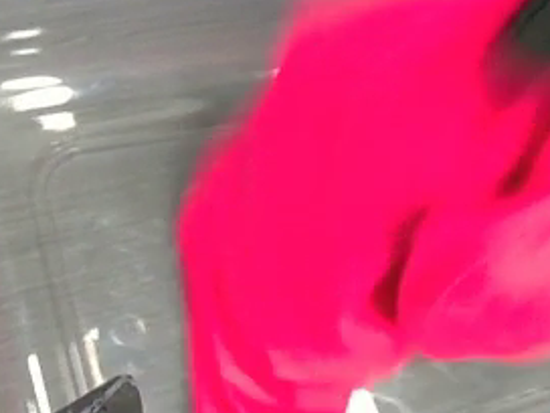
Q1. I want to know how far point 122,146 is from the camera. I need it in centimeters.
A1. 39.8 cm

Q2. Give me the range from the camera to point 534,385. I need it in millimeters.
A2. 427 mm

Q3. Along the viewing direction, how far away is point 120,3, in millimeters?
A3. 415 mm

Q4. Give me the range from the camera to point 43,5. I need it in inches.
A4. 14.9 in

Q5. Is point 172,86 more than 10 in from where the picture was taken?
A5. yes

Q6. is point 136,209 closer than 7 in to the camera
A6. no

